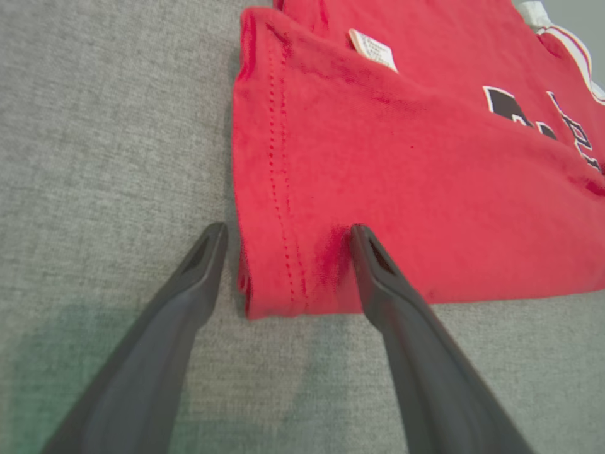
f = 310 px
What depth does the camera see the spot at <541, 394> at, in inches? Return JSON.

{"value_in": 6.2}

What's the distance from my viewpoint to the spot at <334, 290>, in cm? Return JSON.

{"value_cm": 10.7}

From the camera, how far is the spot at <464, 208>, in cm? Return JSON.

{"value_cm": 14.7}

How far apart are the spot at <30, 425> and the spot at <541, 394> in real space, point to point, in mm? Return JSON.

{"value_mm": 208}

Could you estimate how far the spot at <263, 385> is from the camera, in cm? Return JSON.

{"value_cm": 9.3}

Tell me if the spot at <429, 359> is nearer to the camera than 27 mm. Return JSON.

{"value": false}

